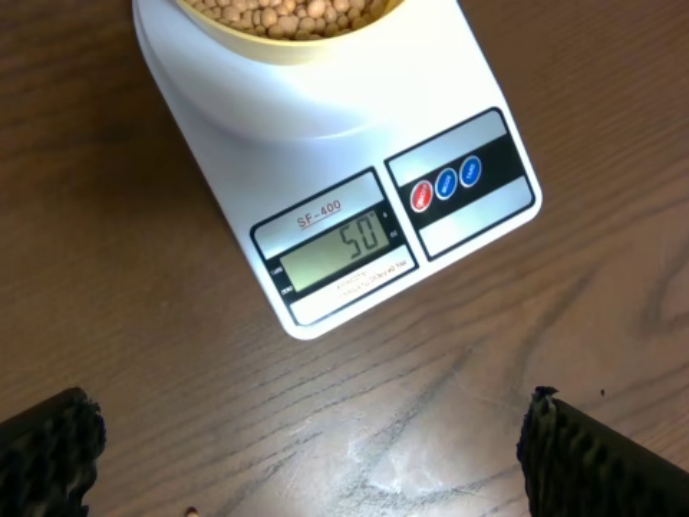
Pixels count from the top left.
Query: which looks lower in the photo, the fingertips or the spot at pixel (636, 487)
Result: the spot at pixel (636, 487)
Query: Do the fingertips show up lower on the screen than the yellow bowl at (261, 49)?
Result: yes
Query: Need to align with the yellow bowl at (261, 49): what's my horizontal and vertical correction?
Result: left by 21 mm and up by 66 mm
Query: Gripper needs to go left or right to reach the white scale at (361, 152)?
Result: right
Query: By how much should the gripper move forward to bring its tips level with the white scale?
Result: 152 mm
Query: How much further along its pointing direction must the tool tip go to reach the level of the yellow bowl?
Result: 119 mm
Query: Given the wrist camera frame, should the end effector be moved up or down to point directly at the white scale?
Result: up
